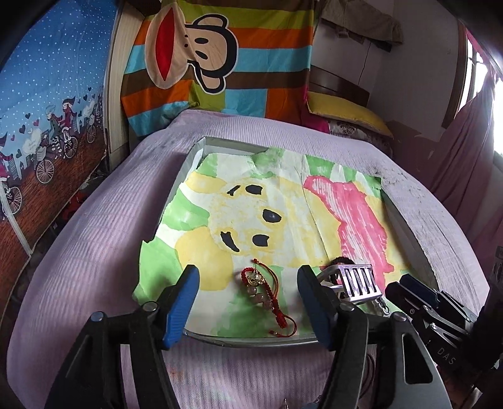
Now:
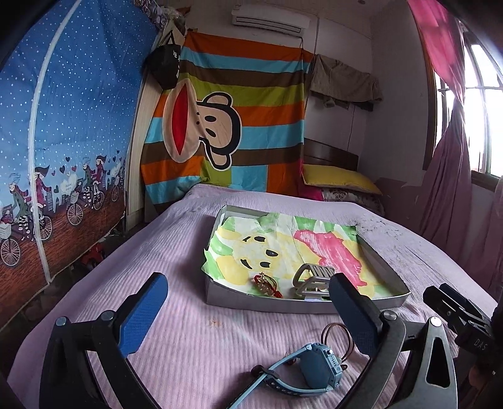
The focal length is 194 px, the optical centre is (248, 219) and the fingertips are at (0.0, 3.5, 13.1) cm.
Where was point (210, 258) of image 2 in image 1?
[160, 249]
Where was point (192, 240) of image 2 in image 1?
[143, 203]
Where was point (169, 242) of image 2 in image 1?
[108, 212]
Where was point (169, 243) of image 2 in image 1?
[107, 217]
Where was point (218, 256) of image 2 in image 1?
[182, 234]
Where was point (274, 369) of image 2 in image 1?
out of view
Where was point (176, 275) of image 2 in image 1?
[108, 288]
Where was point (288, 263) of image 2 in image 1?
[297, 235]
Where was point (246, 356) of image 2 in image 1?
out of view
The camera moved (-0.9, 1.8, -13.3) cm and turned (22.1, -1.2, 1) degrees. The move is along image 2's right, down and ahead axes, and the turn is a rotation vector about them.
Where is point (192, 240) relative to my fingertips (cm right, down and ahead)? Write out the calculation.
Same point in image 1: (143, 203)
Lens distortion: too large to triangulate
Depth ≈ 29.2 cm
Right of the camera ≈ -8.8 cm
Down from the camera ≈ 3.4 cm
From the fingertips = (right, down, depth) - fingertips = (-8.8, 3.4, 29.2) - (0.0, 3.5, 13.1) = (-8.8, -0.1, 16.1) cm
Between the fingers? no
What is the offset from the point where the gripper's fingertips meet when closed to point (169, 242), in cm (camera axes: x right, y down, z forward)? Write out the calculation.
Same point in image 1: (108, 212)
Lens distortion: too large to triangulate
Depth ≈ 27.4 cm
Right of the camera ≈ -11.9 cm
Down from the camera ≈ 3.4 cm
From the fingertips = (right, down, depth) - fingertips = (-11.9, 3.4, 27.4) - (0.0, 3.5, 13.1) = (-11.9, -0.1, 14.3) cm
Between the fingers? no
